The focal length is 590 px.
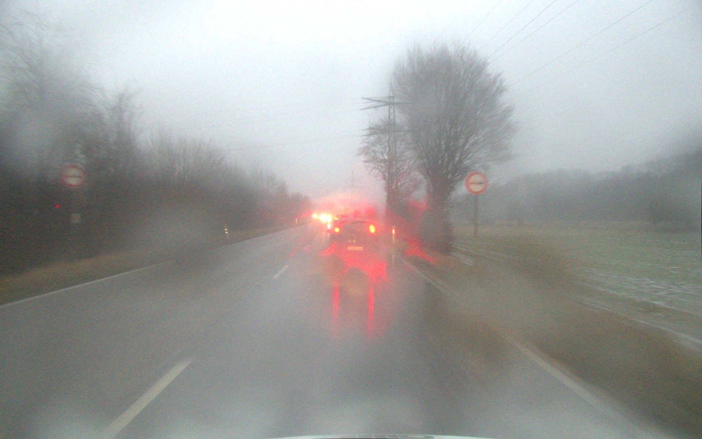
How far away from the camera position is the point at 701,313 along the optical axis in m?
19.0

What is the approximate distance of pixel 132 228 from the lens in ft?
86.3

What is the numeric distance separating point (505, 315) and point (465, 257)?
5713mm

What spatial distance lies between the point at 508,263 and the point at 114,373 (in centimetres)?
1139

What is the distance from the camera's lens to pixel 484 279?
1481 cm

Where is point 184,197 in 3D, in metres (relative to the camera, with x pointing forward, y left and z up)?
(43.61, 12.72, 1.33)

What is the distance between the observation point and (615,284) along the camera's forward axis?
96.1 feet

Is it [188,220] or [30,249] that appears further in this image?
[188,220]

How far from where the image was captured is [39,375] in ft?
18.4

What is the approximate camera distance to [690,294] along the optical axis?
24691 mm

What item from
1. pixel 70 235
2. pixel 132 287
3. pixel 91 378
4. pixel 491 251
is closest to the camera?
pixel 91 378

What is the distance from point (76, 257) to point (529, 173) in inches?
636

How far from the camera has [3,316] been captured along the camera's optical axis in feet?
30.1

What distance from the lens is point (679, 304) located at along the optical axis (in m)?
22.3

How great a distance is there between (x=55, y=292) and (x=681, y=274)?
3185 centimetres

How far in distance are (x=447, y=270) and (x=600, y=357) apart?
10027 millimetres

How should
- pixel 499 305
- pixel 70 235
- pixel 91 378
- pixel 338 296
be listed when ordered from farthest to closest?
1. pixel 70 235
2. pixel 338 296
3. pixel 499 305
4. pixel 91 378

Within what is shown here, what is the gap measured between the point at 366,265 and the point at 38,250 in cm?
1059

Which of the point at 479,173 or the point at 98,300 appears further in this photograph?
the point at 479,173

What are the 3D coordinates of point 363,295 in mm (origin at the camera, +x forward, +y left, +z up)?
(18314, -218, -2357)

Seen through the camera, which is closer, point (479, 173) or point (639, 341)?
point (639, 341)

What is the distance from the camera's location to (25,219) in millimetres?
18696

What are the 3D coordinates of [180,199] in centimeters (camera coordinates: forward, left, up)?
(4370, 1308, 118)
